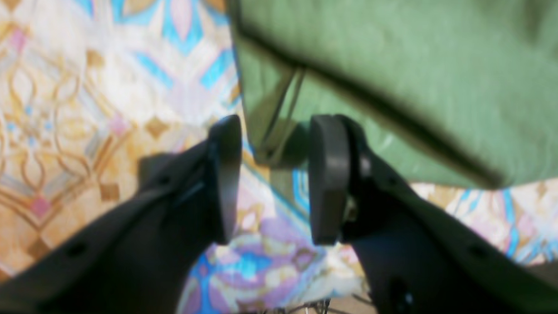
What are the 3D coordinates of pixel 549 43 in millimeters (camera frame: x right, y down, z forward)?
(135, -57, 145)

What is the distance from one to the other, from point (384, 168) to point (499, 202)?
0.11 m

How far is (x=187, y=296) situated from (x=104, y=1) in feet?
0.41

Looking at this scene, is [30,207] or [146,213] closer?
[146,213]

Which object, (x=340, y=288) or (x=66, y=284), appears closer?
(x=66, y=284)

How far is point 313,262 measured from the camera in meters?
0.14

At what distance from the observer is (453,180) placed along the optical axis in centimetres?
15.0

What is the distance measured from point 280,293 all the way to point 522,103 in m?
0.15

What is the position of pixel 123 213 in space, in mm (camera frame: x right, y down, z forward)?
(-36, 13, 70)

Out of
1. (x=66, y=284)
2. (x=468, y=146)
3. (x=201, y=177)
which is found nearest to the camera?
(x=66, y=284)

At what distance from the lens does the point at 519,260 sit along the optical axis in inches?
6.39

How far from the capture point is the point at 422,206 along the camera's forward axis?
0.07m

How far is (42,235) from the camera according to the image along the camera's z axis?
0.403 ft

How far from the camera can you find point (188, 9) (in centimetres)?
12.1

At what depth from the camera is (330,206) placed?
0.09m

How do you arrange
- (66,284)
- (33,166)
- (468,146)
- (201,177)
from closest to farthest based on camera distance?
(66,284) < (201,177) < (33,166) < (468,146)

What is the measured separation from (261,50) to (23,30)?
0.09 m

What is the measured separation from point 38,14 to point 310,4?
105 millimetres

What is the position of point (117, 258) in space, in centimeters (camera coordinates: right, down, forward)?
(-3.2, 2.0, 6.1)

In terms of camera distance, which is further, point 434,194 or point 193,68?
point 434,194

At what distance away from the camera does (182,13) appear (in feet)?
0.40

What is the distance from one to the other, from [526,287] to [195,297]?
124 millimetres

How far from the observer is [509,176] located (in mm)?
148
